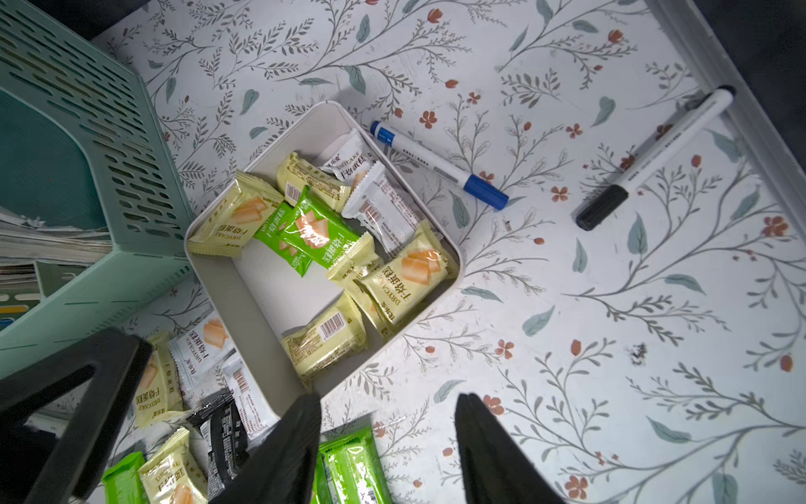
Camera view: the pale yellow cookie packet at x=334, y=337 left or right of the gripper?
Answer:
I'm going with left.
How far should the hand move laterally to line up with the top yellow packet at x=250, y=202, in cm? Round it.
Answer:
13 centimetres left to line up with the top yellow packet at x=250, y=202.
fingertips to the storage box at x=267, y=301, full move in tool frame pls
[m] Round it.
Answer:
The TCP reaches the storage box at x=267, y=301 after a tool-frame translation of 0.13 metres left, 0.09 metres down and 0.17 metres forward.
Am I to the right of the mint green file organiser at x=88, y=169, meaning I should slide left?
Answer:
yes
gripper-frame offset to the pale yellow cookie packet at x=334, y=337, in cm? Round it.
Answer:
The hand-frame displacement from the fingertips to the pale yellow cookie packet at x=334, y=337 is 5 centimetres left, 9 centimetres down and 13 centimetres forward.
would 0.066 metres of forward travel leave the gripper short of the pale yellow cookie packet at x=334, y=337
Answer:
yes
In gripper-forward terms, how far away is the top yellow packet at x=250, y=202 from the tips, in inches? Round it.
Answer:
7 inches.
